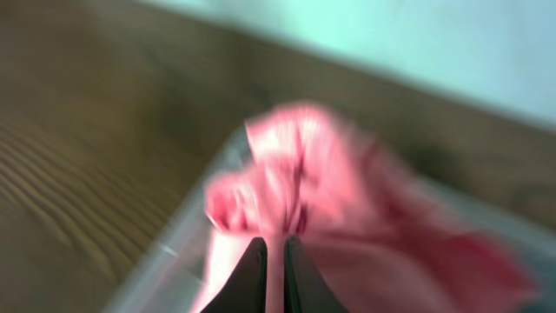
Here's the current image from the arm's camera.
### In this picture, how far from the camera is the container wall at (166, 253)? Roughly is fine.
It's roughly 0.26 metres from the lens.

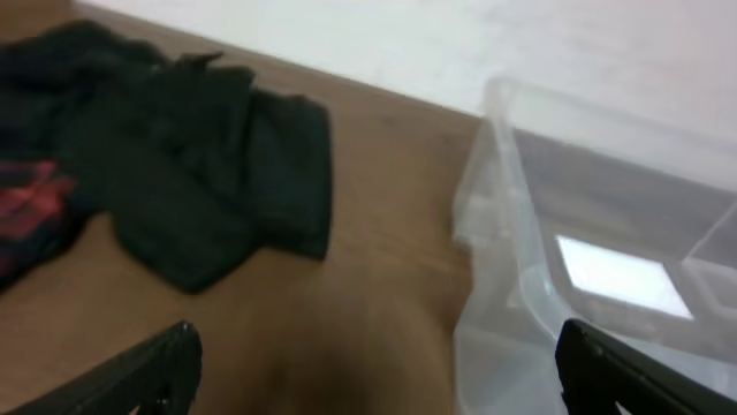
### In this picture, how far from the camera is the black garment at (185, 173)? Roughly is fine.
It's roughly 0.28 metres from the lens.

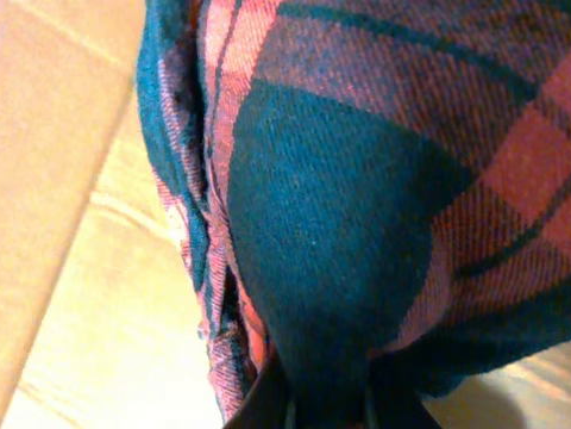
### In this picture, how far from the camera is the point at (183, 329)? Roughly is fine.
It's roughly 0.36 metres from the lens.

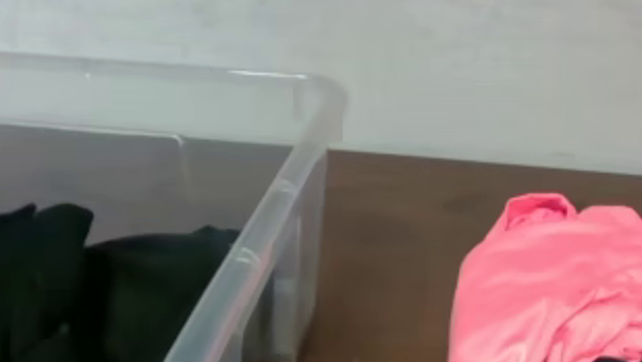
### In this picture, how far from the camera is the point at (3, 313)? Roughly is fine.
It's roughly 0.27 metres from the lens.

